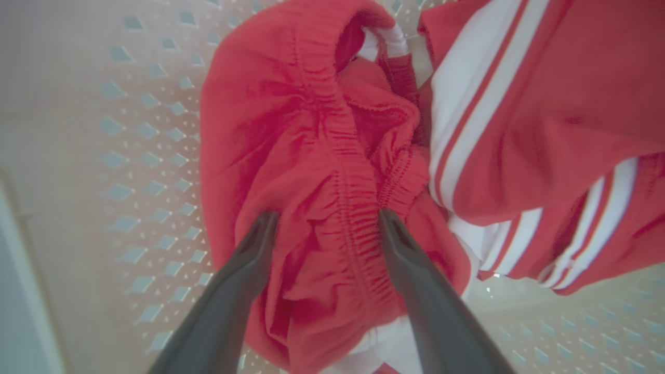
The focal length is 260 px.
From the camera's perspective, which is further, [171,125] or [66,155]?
[171,125]

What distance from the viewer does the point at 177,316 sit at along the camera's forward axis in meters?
0.126

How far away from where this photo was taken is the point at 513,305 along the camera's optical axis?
0.169 m

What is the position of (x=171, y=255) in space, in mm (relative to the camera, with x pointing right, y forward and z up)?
(-84, 131, -40)

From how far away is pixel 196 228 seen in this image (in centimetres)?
15.0

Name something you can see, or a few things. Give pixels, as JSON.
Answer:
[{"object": "striped garment", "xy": [560, 104]}]

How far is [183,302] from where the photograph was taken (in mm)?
132

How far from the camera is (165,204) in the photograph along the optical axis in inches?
5.19

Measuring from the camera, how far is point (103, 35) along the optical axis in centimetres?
8.9

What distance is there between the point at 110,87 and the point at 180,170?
0.052 meters

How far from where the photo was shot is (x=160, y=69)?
0.114 m

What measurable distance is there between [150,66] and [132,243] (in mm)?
79

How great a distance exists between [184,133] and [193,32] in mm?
55

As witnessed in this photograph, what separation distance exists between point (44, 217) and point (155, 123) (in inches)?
2.33

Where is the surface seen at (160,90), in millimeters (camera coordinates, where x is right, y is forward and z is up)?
(-82, 121, 43)

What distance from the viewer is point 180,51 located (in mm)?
114

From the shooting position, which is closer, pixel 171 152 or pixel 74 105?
pixel 74 105

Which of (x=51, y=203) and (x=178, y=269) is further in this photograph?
(x=178, y=269)
